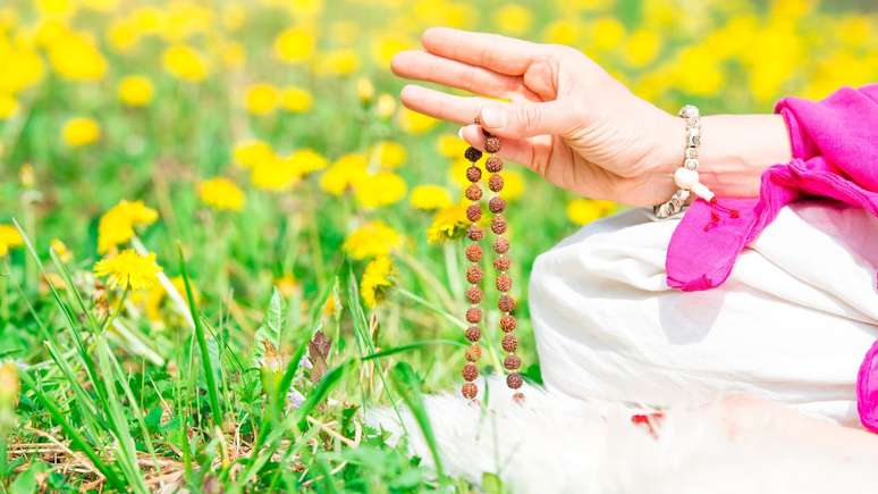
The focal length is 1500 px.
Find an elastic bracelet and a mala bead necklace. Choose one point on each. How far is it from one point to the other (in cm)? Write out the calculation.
Elastic bracelet: at (686, 169), depth ≈ 91.3 cm
Mala bead necklace: at (497, 262), depth ≈ 87.1 cm
Offset in the image plane ≈ 13.0 cm
Depth offset = 91.3 - 87.1 = 4.2 cm
Total distance = √(offset in the image plane² + depth offset²) = √(13.0² + 4.2²) = 13.7 cm
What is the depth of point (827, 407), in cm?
85.2
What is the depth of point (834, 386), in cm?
84.9
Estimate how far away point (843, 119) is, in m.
0.891
